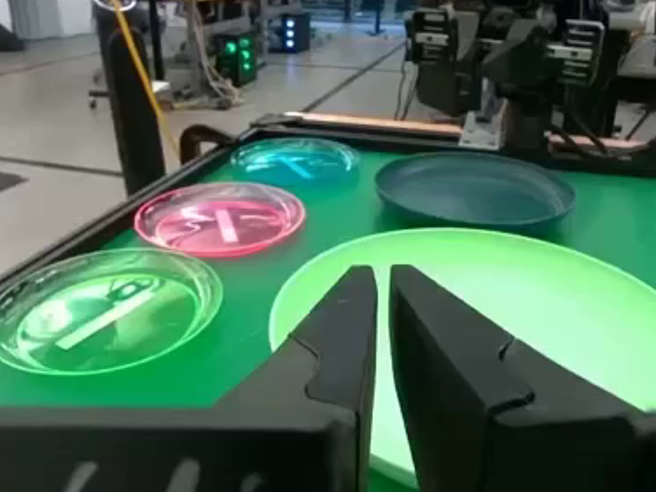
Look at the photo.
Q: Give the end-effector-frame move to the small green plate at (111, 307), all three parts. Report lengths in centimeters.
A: left by 16.8 centimeters; down by 15.7 centimeters; forward by 26.1 centimeters
